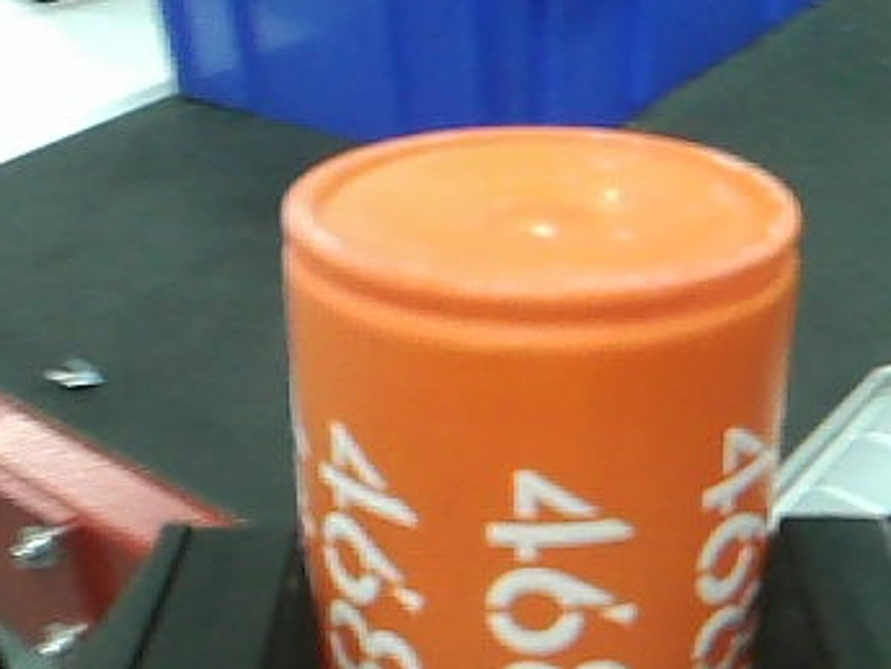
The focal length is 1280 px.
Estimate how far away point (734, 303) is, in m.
0.094
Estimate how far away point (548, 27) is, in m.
0.726
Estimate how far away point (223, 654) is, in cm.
9.3
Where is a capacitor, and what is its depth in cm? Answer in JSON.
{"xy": [543, 430], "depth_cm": 9.1}
